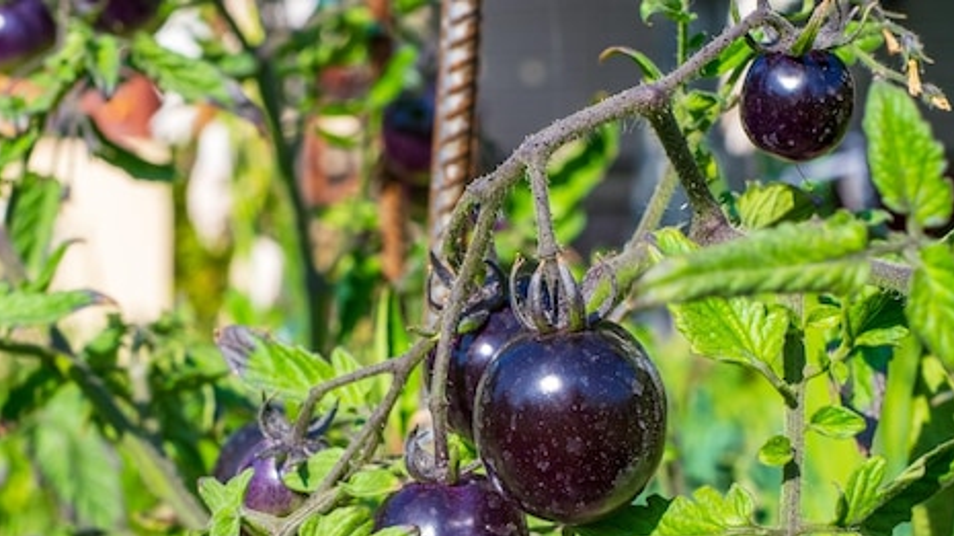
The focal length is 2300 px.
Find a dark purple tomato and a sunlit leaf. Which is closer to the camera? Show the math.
Dark purple tomato: at (571, 422), depth ≈ 52.3 cm
Sunlit leaf: at (766, 263), depth ≈ 44.3 cm
Compare the depths: 44.3 < 52.3
Answer: sunlit leaf
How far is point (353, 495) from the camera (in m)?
0.573
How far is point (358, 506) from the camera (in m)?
0.568
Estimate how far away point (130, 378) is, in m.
0.873
